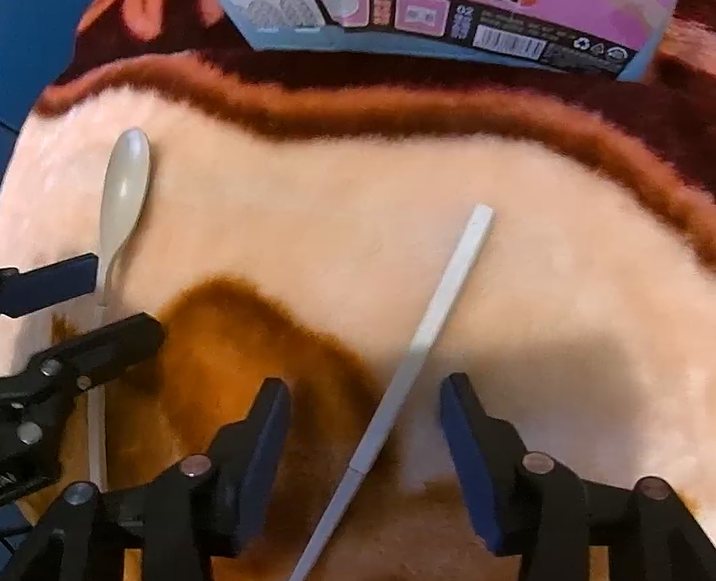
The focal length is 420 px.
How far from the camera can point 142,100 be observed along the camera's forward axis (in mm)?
181

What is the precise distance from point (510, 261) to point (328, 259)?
5.8 cm

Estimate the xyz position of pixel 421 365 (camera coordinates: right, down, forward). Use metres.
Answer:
(0.018, 0.022, 0.117)

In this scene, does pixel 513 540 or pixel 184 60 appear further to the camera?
pixel 184 60

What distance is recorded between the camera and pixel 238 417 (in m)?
0.135

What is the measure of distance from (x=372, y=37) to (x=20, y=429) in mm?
181

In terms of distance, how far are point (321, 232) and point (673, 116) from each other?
0.141m

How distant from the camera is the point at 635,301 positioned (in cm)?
10.7

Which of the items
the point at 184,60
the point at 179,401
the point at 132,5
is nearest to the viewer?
the point at 179,401

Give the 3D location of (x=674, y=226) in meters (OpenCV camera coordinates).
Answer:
(0.105, -0.021, 0.106)

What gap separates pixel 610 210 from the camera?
11.3 centimetres

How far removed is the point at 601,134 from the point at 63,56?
0.674 m

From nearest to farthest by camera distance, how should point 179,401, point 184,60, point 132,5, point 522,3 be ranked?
point 522,3 → point 179,401 → point 184,60 → point 132,5

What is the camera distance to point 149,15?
21.0cm

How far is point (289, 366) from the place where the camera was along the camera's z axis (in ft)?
0.438

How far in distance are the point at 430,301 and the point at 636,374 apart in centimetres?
7.0

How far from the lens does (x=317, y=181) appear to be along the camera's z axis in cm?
14.2

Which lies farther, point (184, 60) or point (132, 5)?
point (132, 5)

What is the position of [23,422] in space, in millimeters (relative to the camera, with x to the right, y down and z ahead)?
(-95, 38, 84)

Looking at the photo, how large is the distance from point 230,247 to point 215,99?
0.247 feet

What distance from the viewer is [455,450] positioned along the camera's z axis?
0.097 m

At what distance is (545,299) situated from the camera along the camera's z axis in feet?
0.378

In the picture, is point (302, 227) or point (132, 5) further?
point (132, 5)
